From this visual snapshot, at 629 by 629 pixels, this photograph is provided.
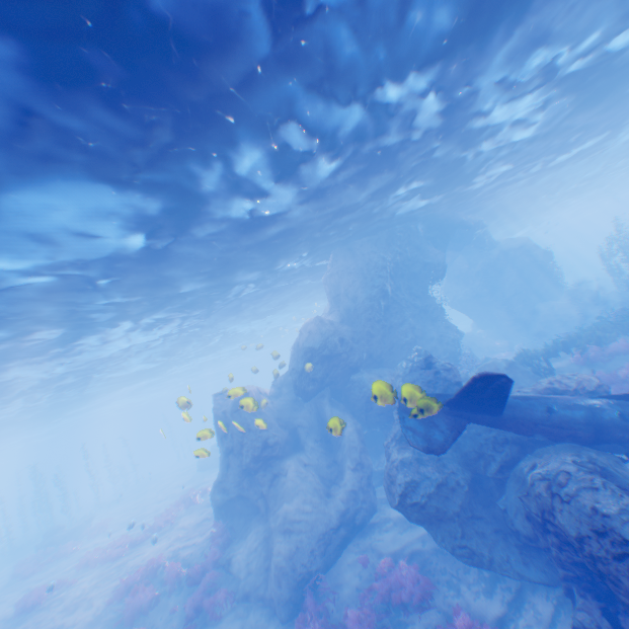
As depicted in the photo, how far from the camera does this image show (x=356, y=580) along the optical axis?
11.7 meters

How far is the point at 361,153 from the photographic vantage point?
475 inches

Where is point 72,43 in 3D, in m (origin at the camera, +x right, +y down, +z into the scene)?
(-4.10, -4.60, 5.47)

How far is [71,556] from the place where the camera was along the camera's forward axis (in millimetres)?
24081

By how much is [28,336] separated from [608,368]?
27.4 m

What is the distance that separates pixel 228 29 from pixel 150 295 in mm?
13470

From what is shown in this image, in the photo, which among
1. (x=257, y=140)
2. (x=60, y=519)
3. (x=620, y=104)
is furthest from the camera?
(x=60, y=519)

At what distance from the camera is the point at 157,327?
2280 centimetres

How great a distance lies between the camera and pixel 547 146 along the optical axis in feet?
62.5

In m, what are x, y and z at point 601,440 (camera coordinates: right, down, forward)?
(7.93, 3.47, 8.97)

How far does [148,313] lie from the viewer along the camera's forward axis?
63.6 feet

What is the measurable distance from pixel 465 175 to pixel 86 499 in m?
69.4

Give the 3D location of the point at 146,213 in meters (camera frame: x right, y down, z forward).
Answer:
(-5.44, -3.28, 10.48)

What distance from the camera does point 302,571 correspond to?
476 inches

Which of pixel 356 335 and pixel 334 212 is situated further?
pixel 356 335

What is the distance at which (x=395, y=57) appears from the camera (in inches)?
332

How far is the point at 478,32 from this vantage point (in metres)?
8.75

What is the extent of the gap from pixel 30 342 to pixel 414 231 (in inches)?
958

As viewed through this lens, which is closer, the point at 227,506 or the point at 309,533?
the point at 309,533

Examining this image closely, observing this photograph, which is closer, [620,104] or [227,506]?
[227,506]

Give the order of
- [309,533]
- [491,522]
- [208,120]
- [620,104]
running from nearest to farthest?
[208,120], [491,522], [309,533], [620,104]

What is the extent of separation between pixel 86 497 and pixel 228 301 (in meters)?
56.8

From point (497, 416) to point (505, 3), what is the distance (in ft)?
36.0
